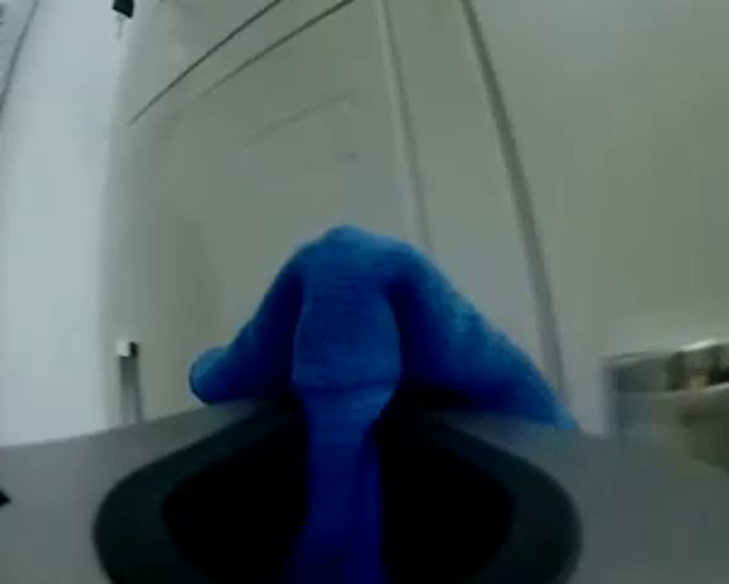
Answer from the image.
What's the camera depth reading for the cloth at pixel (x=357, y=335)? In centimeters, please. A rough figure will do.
10cm.
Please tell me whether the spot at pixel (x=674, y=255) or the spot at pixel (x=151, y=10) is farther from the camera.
The spot at pixel (x=151, y=10).
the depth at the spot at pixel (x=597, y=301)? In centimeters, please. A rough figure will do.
9cm.
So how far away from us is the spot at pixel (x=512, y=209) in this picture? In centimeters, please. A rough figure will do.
10cm.
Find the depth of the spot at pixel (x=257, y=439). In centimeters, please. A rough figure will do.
8cm.
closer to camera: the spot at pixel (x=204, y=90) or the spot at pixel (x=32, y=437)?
The spot at pixel (x=204, y=90).
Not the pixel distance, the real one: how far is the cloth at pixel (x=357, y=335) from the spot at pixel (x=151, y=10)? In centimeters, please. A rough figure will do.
39cm.
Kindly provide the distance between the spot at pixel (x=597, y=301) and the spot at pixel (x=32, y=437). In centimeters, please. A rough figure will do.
41cm.
